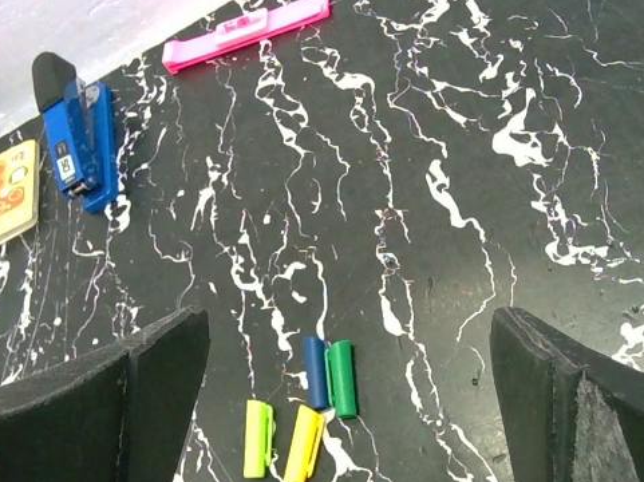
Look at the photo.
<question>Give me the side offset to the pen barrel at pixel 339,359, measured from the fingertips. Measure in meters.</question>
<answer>Close to 0.012 m left.</answer>
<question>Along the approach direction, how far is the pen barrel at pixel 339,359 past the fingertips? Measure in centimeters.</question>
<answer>Close to 6.1 cm.</answer>
